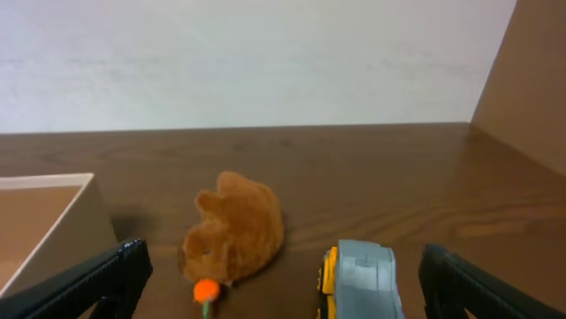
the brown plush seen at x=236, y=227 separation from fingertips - 175 millimetres
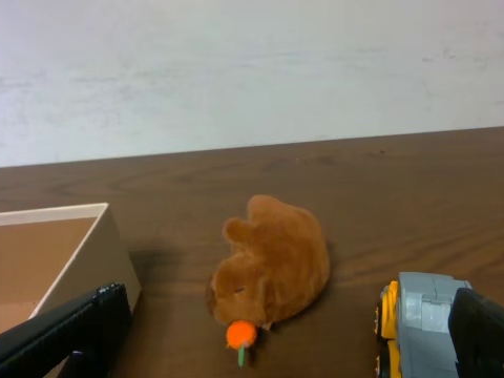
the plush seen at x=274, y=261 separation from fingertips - 169 millimetres
